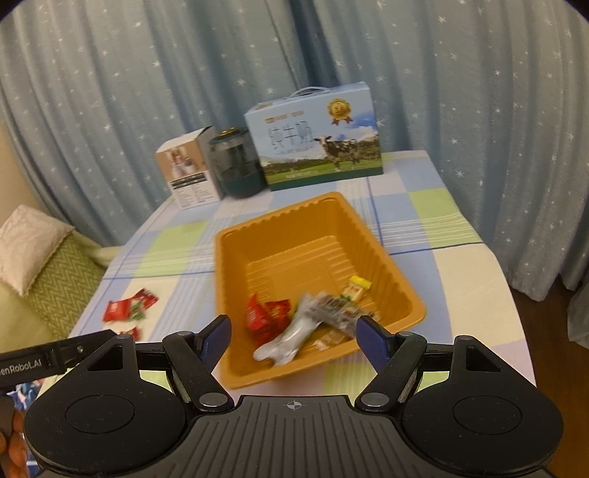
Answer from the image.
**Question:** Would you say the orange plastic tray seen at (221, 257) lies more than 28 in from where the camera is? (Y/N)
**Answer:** N

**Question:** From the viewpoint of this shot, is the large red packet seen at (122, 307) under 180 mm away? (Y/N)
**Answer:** N

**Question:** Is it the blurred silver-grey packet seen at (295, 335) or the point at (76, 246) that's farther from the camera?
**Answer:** point at (76, 246)

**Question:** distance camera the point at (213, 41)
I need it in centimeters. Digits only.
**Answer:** 62.7

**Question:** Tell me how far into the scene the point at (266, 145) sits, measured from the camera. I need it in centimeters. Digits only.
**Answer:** 58.3

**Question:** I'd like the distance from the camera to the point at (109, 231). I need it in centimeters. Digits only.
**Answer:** 117.1

